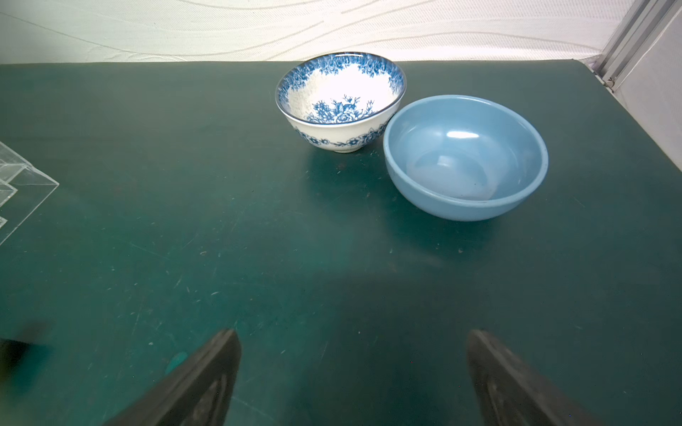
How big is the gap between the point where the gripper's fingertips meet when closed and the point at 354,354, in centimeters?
6.7

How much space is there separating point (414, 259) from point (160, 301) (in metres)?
0.193

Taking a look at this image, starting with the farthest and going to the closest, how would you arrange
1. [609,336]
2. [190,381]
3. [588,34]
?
[588,34] > [609,336] > [190,381]

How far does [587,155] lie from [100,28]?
0.723m

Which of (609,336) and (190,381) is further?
(609,336)

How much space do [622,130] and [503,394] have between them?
34.7cm

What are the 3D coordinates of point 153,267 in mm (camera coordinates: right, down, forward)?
(-157, 45, 193)

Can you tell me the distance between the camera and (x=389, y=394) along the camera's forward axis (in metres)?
0.139

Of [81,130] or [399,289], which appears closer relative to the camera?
[399,289]

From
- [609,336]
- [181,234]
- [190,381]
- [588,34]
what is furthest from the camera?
[588,34]

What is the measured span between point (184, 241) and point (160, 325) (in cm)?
6.3

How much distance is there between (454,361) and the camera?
0.482ft

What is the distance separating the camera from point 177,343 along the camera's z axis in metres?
0.159

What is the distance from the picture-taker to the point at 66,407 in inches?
5.61

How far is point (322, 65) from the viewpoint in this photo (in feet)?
0.852

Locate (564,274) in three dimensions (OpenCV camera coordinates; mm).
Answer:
(158, 46, 175)

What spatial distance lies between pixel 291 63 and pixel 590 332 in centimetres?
45.5

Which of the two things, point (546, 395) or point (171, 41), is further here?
point (171, 41)

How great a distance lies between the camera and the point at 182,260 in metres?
0.195

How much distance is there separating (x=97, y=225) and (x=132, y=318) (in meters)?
0.108

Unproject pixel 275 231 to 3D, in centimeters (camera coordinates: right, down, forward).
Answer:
(-6.3, 1.9, 20.7)

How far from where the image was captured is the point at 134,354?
157mm

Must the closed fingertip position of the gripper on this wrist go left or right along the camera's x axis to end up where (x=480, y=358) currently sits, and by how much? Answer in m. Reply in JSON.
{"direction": "right", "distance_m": 0.049}

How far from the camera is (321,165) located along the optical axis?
25.1 cm

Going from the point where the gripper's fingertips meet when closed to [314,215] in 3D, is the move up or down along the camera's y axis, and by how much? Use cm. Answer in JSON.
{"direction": "up", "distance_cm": 4.4}

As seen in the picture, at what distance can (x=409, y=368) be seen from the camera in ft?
0.479

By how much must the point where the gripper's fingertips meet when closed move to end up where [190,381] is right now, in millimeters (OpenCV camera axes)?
(-42, -8, -32)
